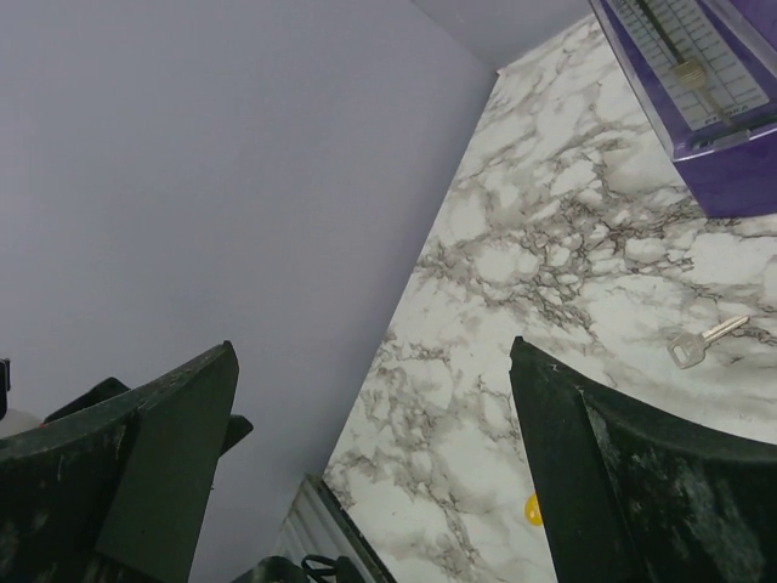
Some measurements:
**For the small silver key, what's the left/right correction for the gripper (millimeters)? A rough figure will do.**
211 to the right

**For this image, determine the depth of the small silver key. I need it in millimeters. A rough figure will do.**
327

